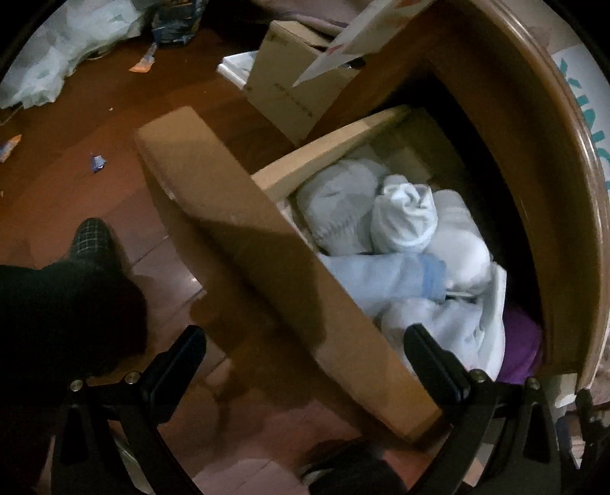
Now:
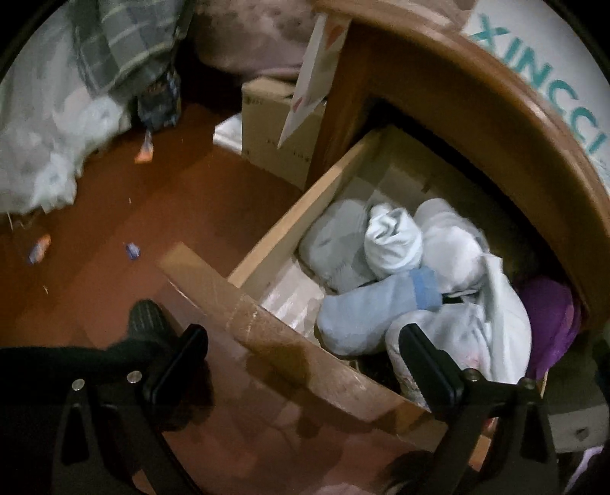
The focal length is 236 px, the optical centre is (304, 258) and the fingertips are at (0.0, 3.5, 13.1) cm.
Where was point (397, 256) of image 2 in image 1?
[414, 233]
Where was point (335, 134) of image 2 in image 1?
[365, 93]
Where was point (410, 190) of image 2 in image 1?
[416, 178]
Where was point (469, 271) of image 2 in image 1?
[476, 274]
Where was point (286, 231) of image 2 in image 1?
[303, 164]
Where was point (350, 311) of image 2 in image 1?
[346, 277]
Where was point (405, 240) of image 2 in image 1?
[428, 218]
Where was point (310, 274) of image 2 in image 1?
[301, 226]
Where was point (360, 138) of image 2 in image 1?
[389, 107]
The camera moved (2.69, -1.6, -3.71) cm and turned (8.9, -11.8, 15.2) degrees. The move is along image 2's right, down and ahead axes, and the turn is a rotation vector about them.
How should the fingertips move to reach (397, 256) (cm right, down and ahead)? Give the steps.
Match in image 1: (414, 233)
Lens distortion: small
Corrected for the turn = (414, 233) rotated by (-8.9, 11.8, -15.2) degrees = (470, 231)
Disparity in x = 470 − 397 = 73 px
Pixels from centre = 470 − 304 = 166 px
Depth = (focal length × move right − pixels from centre × move ahead) / disparity = (236 × 2.69 − 166 × (-3.71)) / 73 = (634.84 − (-615.86)) / 73 = 1250.7 / 73 = 17.1 cm
Right of the camera ≈ 7.2 cm
Down from the camera ≈ -0.2 cm
Offset = (right, down, depth) − fingertips = (7.2, -0.2, 17.1) − (0.0, 3.5, 13.1) = (7.2, -3.7, 4.0) cm
Is that point where the fingertips would close? no
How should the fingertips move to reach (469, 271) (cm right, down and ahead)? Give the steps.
Match in image 1: (476, 274)
Lens distortion: too large to triangulate
Depth by eye ≈ 14.7 cm
Right of the camera ≈ 12.6 cm
Down from the camera ≈ 0.9 cm
Offset = (right, down, depth) − fingertips = (12.6, 0.9, 14.7) − (0.0, 3.5, 13.1) = (12.6, -2.6, 1.6) cm
Is that point where the fingertips would close? no
